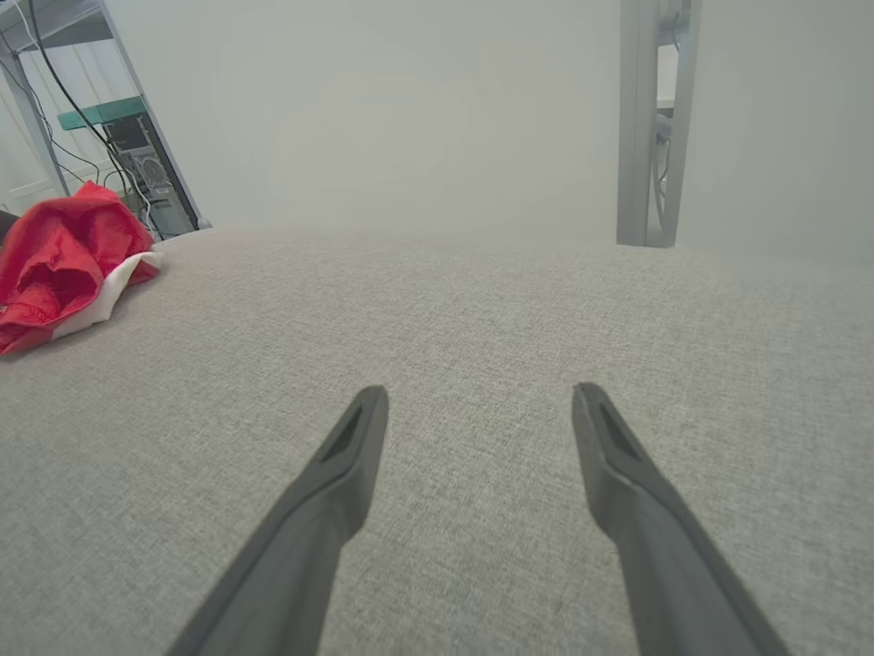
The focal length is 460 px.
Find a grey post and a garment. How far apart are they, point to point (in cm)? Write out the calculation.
Grey post: at (650, 117), depth ≈ 49.5 cm
Garment: at (33, 267), depth ≈ 27.2 cm
Gap across the image ≈ 50.6 cm
Depth gap = 49.5 - 27.2 = 22.3 cm
Straight-line distance = √(gap across the image² + depth gap²) = √(50.6² + 22.3²) = 55.3 cm
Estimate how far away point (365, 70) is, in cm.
63.2
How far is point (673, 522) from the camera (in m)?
0.07
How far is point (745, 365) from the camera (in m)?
0.17
